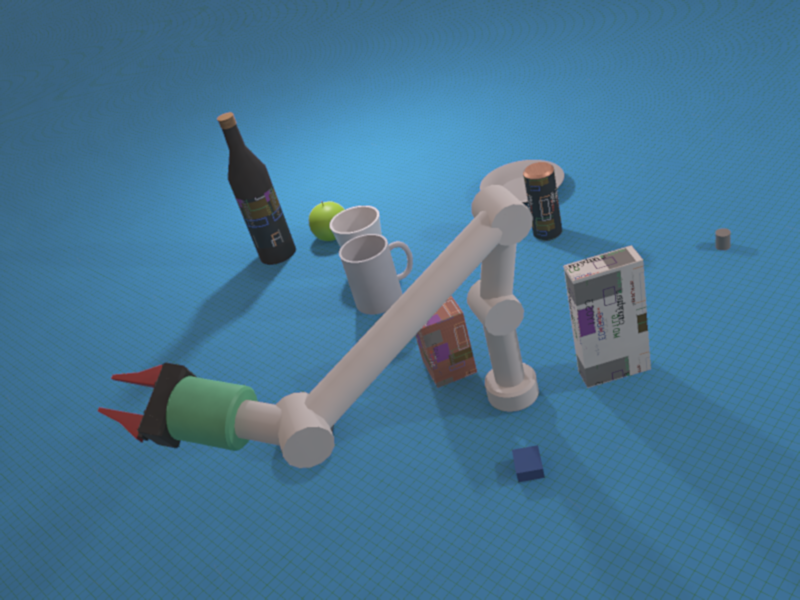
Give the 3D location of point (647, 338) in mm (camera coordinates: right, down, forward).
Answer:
(336, 52, 1108)

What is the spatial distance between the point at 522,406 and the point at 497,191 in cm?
31.5

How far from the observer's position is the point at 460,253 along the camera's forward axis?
0.95 meters

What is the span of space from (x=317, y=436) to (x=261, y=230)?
785mm

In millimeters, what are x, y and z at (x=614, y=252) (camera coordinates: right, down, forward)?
(278, -62, 1058)

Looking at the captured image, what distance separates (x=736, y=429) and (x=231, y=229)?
3.690 ft

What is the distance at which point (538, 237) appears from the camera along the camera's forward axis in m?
1.45

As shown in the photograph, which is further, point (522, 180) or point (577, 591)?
point (522, 180)

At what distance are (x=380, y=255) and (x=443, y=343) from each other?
23.6cm

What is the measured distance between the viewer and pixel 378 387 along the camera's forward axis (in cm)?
124.5

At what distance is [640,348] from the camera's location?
43.93 inches

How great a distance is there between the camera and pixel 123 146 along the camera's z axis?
2.32 metres

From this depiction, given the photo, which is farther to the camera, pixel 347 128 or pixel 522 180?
pixel 347 128

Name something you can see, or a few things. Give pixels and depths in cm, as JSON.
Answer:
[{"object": "box", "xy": [609, 315], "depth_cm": 107.4}, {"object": "can", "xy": [543, 200], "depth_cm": 139.8}]

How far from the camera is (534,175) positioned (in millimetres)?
1376

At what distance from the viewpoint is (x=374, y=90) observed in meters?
2.21

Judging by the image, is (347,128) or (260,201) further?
(347,128)

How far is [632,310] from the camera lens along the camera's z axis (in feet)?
3.53
